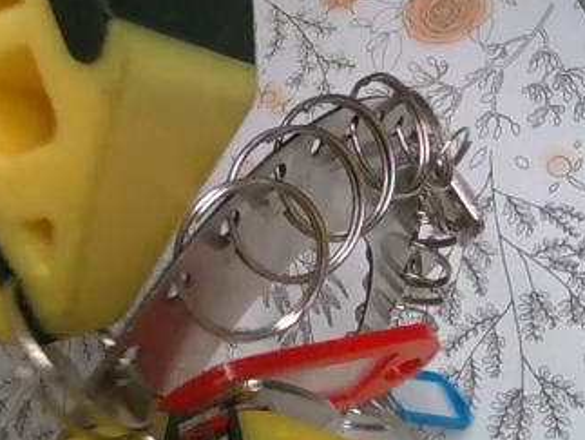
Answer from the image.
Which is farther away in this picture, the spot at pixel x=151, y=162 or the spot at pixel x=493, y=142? It's the spot at pixel x=493, y=142.
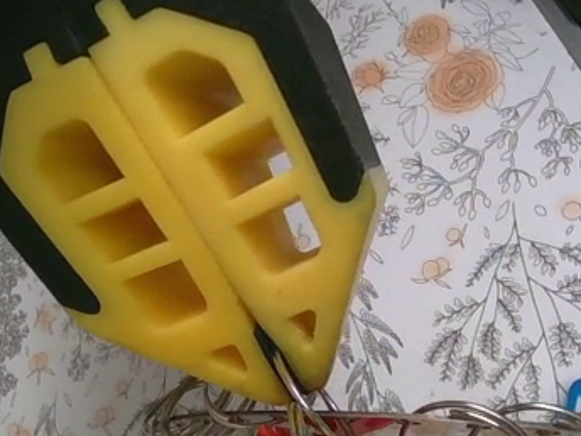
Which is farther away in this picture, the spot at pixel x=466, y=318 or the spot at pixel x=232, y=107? It's the spot at pixel x=466, y=318.
